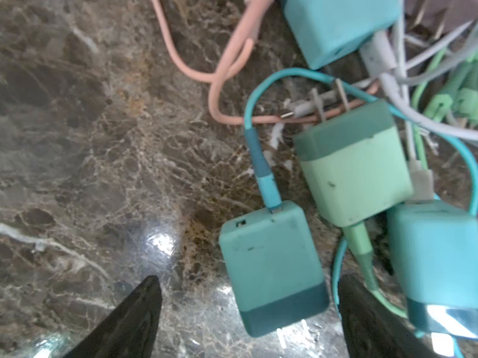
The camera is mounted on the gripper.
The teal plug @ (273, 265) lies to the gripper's right.
